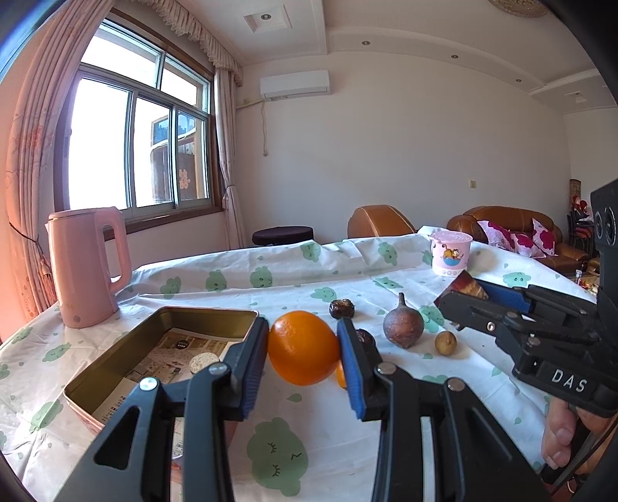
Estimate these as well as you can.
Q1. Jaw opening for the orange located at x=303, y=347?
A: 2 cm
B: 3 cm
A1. B

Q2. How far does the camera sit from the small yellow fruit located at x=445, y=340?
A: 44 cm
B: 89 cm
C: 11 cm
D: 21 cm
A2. D

